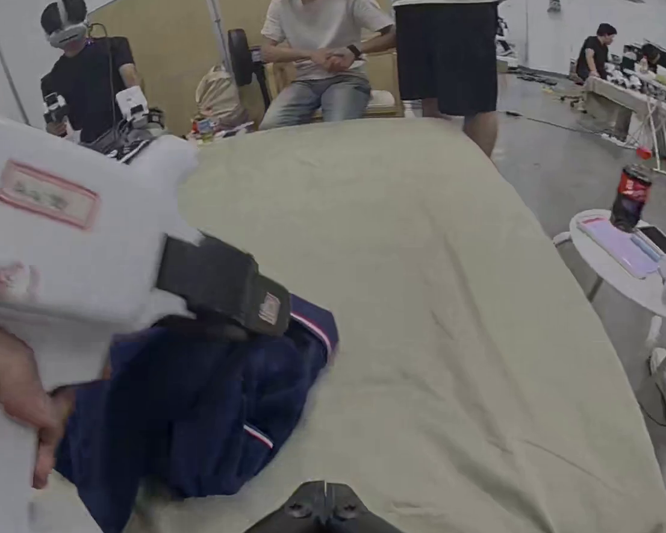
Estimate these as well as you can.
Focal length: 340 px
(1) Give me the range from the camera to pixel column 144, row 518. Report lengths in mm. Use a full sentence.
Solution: The estimated depth of pixel column 144, row 518 from the camera is 214 millimetres.
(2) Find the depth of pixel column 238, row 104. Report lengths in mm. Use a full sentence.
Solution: The image puts pixel column 238, row 104 at a depth of 1899 millimetres.
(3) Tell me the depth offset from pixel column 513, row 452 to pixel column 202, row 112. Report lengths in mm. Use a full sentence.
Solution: The depth of pixel column 202, row 112 exceeds that of pixel column 513, row 452 by 1608 millimetres.
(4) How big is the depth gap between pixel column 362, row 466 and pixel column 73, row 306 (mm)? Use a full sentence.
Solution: Behind pixel column 73, row 306, at a greater camera distance, sits pixel column 362, row 466, by 149 millimetres.
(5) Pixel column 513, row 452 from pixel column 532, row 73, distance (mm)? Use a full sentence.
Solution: Measured point to point, pixel column 513, row 452 and pixel column 532, row 73 are 7226 millimetres apart.
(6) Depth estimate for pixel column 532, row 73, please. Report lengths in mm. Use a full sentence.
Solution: Looking through the camera, pixel column 532, row 73 is about 5189 millimetres away.
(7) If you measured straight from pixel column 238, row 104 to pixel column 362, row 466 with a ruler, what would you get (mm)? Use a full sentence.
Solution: A straight line from pixel column 238, row 104 to pixel column 362, row 466 would be 2094 millimetres long.
